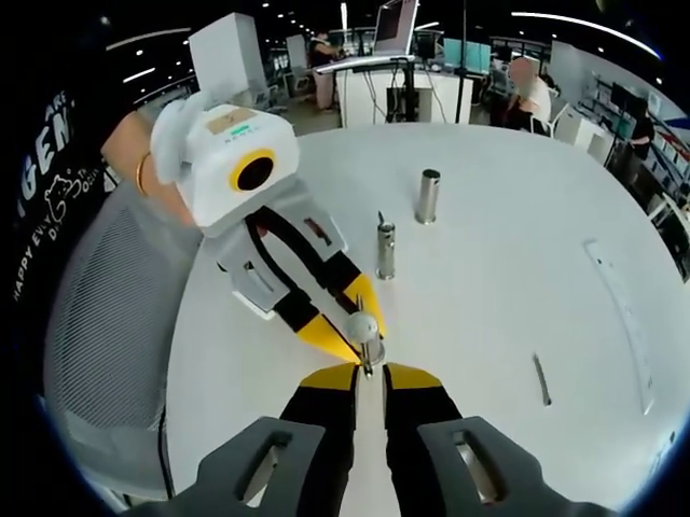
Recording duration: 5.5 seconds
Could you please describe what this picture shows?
A wide-angle view shows two black grippers with yellow tips meeting at a small metal object over a round-edged table, with metal cylinders standing nearby and people in an office behind.
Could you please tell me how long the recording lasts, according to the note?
5.5 seconds
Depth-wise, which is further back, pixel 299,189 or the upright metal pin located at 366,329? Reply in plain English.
The farther one is pixel 299,189.
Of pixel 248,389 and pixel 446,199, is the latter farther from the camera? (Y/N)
Y.
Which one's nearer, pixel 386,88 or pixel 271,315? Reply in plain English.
Pixel 271,315 is in front.
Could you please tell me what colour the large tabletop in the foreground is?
White
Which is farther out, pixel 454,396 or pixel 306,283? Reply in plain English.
Pixel 306,283 is deeper.
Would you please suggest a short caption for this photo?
Two grippers meeting over an office table
